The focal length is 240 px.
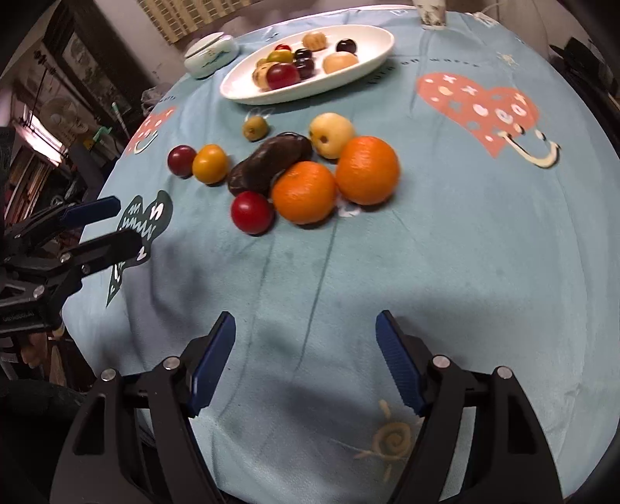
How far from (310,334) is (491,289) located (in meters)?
0.12

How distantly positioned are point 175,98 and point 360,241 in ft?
1.79

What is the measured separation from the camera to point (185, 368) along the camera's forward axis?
0.231 feet

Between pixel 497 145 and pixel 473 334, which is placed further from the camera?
pixel 497 145

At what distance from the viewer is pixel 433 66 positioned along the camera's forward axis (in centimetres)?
19.9

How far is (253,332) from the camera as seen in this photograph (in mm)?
151

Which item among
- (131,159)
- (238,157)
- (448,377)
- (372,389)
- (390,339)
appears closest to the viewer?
(448,377)

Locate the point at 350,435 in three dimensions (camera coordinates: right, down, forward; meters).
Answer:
(0.025, 0.106, 0.107)

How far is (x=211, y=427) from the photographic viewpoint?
0.13 metres

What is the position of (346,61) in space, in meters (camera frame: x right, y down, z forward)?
(0.043, -0.209, 0.194)

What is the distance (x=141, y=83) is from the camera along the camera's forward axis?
0.97 meters

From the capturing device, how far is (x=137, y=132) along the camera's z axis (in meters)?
0.39

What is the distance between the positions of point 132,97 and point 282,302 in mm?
1736

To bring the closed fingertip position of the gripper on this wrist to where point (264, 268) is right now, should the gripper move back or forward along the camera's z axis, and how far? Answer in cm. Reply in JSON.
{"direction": "forward", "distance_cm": 3.7}

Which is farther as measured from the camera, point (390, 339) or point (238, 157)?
point (238, 157)

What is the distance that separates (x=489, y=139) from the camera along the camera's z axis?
0.482 ft

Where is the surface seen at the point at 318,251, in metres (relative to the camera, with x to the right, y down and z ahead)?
(0.007, -0.001, 0.159)

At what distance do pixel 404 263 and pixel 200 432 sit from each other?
191mm

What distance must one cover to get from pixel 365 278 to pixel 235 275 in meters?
0.09

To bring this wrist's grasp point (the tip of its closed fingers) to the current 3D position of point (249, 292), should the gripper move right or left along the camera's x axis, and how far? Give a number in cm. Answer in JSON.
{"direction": "left", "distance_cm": 4.2}

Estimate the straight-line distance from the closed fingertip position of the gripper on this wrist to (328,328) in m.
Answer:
0.02

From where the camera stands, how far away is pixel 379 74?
0.22 metres

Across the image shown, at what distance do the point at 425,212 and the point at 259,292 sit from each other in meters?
0.13

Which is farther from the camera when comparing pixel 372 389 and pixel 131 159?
pixel 131 159

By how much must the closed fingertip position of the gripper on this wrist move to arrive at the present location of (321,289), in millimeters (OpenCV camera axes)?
(8, -14, 19)

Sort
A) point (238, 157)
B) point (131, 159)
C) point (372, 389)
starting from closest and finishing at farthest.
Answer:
point (372, 389) < point (238, 157) < point (131, 159)

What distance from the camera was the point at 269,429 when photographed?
12.1cm
